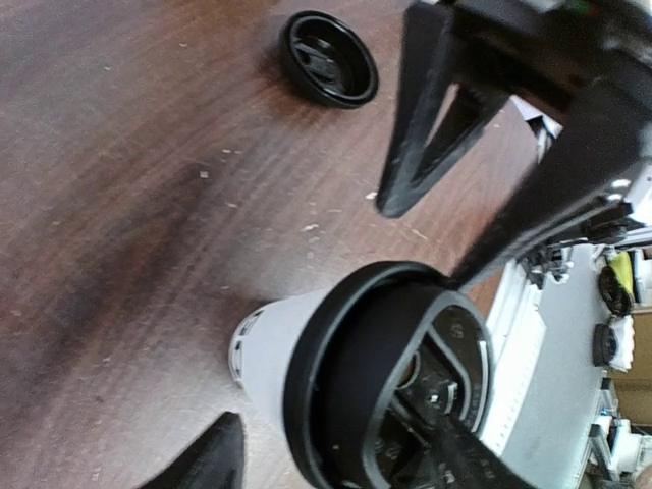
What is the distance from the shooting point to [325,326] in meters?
0.089

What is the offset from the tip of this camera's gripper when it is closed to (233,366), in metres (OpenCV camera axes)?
(-0.057, 0.009, 0.084)

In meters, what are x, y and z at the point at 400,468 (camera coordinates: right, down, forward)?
(0.020, 0.066, 0.091)

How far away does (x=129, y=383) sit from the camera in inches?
5.91

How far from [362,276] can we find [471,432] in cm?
5.3

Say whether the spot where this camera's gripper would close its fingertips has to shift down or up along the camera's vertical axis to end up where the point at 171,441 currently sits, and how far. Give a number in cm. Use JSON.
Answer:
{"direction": "down", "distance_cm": 5.1}

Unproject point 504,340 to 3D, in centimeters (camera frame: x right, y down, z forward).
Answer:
(18.5, 9.4, 33.6)

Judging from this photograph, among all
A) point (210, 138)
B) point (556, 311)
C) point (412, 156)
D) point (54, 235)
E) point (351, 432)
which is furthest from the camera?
point (556, 311)

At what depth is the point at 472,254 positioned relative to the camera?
3.86 inches

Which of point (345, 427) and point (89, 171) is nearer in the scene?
point (345, 427)

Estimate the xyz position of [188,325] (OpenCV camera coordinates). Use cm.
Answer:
(-8.0, 3.9, 17.3)

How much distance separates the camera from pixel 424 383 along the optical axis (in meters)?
0.099

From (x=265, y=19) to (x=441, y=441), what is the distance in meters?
0.291

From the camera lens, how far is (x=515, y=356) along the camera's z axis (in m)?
0.346

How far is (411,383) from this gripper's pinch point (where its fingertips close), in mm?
26

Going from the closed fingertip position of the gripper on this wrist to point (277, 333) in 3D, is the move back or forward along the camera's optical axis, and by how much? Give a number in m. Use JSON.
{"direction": "forward", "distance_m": 0.035}

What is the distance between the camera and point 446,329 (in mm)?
105

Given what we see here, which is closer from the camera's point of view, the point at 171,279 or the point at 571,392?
the point at 171,279

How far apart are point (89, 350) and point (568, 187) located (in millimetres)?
208

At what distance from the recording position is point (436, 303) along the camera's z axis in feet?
0.301

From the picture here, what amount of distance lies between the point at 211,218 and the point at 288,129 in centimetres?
8.4

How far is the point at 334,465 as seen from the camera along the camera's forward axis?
0.083 m

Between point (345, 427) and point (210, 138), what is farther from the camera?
point (210, 138)

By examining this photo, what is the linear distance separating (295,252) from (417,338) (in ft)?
0.465

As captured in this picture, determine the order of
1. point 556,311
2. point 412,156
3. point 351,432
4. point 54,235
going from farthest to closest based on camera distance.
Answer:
point 556,311, point 54,235, point 412,156, point 351,432

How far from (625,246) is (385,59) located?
636 mm

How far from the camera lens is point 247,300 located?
19.4 centimetres
